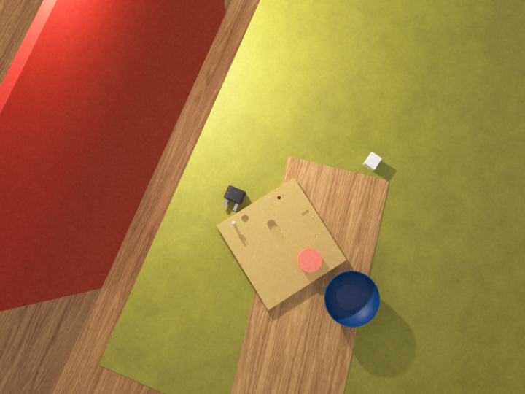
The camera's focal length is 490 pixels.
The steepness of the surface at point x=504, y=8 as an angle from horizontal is 0°.
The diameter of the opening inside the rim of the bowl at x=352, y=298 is 0.11 meters.
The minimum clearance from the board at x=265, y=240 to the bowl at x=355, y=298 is 0.02 meters.
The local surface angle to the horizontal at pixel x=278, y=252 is 0°.
